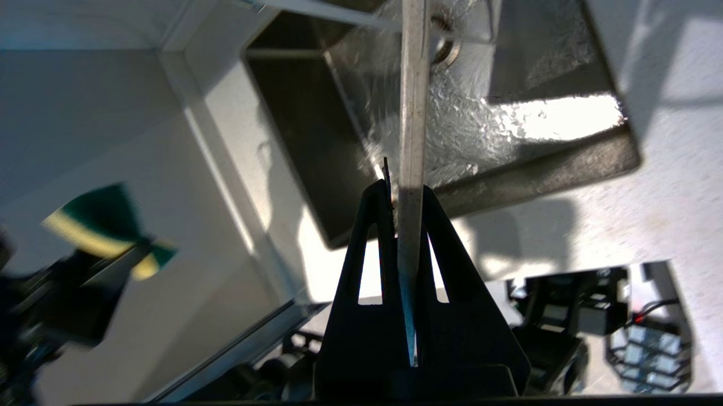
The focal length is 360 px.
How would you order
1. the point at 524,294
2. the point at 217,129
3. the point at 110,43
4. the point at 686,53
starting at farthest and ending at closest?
the point at 524,294 → the point at 217,129 → the point at 110,43 → the point at 686,53

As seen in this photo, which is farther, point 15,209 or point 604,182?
point 15,209

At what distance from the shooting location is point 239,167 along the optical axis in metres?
0.805

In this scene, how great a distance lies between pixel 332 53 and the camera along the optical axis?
81.8 centimetres

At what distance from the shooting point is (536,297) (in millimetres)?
1084

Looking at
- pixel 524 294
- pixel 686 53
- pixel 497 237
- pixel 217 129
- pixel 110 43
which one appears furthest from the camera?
pixel 524 294

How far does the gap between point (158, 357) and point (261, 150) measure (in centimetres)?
43.9

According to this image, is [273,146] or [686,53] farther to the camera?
[273,146]

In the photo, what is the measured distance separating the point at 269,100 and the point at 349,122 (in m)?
0.210

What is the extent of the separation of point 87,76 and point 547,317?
127.0 centimetres

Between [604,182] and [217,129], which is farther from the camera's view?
[217,129]

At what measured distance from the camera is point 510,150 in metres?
0.652

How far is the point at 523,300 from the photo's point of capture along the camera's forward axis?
1181mm

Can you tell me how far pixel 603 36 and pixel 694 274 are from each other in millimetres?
269

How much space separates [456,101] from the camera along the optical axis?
0.709 metres

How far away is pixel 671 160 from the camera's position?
1.168ft

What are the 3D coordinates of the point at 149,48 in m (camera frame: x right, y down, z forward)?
(-0.416, -0.302, 0.697)

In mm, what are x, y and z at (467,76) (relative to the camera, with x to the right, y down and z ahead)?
(200, -242, 687)

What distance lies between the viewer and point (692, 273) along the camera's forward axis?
0.371 metres

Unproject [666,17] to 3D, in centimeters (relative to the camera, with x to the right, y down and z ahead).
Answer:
(29.5, -18.0, 34.5)

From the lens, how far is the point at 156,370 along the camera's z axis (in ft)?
2.147

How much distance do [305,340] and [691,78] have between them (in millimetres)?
736

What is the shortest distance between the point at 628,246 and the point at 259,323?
28.06 inches
